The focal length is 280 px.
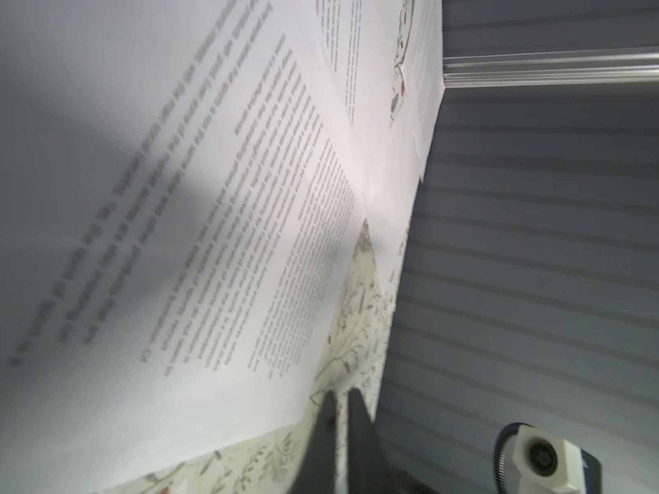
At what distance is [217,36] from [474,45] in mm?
585

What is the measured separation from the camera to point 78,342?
80 millimetres

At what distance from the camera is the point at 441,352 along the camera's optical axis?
0.543 m

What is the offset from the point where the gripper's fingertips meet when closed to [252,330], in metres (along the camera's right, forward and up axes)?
(-0.044, 0.057, 0.009)

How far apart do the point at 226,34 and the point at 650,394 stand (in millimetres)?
689

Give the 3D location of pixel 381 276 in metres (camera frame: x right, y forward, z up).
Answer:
(0.074, 0.391, -0.039)

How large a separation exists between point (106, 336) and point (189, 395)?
0.158 ft

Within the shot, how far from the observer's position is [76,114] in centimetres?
6.9

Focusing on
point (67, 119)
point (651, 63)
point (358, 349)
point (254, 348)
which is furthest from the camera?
point (651, 63)

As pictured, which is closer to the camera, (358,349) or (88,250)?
(88,250)

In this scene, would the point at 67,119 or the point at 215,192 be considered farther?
the point at 215,192

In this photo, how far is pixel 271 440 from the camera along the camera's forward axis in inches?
7.48

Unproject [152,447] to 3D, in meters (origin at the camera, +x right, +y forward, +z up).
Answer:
(-0.067, 0.108, -0.071)

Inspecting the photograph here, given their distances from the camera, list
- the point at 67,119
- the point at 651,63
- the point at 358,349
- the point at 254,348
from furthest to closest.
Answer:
the point at 651,63, the point at 358,349, the point at 254,348, the point at 67,119

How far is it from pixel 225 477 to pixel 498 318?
20.40 inches

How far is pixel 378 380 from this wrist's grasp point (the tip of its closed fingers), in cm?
45.7

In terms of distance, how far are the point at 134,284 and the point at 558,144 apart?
668 millimetres

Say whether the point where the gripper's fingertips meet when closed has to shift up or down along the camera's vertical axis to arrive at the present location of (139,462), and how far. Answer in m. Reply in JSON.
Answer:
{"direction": "down", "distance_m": 0.022}

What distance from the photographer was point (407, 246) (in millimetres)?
590

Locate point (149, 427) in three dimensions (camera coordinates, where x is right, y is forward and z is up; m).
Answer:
(-0.066, 0.105, -0.062)

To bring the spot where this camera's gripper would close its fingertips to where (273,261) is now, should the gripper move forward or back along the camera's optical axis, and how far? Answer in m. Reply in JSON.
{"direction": "forward", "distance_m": 0.062}

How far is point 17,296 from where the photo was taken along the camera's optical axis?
6.7 cm

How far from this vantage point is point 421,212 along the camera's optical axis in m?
0.586

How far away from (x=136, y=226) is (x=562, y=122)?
68.2 cm

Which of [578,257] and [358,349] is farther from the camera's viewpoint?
[578,257]

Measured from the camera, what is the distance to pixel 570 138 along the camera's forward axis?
49.4 cm

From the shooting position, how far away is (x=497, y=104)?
0.551 m
